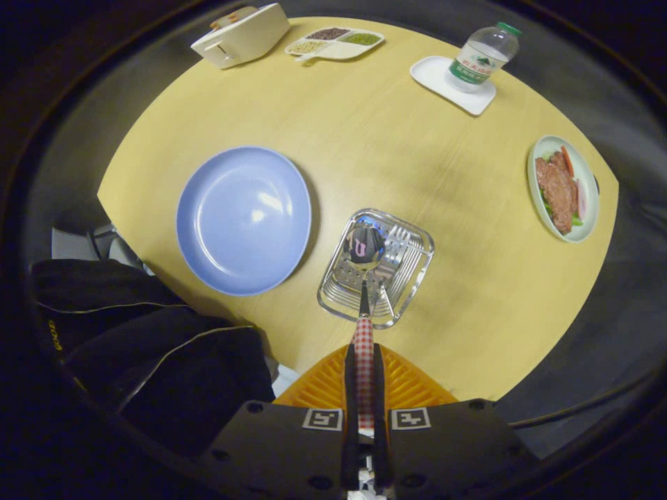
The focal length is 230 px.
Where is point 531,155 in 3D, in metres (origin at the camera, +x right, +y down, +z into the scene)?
(0.289, -0.173, 0.215)

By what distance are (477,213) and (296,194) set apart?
244 millimetres

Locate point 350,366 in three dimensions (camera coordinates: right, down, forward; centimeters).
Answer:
(0.7, 7.2, 10.8)

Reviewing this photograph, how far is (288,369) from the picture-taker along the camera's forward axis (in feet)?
1.075

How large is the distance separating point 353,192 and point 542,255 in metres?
0.331

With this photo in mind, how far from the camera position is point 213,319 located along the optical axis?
30.7 centimetres

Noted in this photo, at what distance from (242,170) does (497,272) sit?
0.403m

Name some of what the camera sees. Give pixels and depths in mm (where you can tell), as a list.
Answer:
- spoon (365, 244)
- white box (242, 35)
- blue plate (244, 219): 295 mm
- wire cutlery holder (419, 242)
- white tray (435, 76)
- water bottle (483, 55)

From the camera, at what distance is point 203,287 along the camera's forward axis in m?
0.321

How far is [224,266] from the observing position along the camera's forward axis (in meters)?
0.307

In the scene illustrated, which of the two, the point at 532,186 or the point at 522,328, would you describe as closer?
the point at 532,186

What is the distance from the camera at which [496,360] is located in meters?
0.284

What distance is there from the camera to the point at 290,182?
0.270 meters

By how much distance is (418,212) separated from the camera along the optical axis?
27.5cm

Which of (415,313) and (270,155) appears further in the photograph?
(415,313)

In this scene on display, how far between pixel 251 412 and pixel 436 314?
0.963ft

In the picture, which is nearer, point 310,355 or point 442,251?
point 442,251

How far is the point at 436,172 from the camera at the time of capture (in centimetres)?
26.5
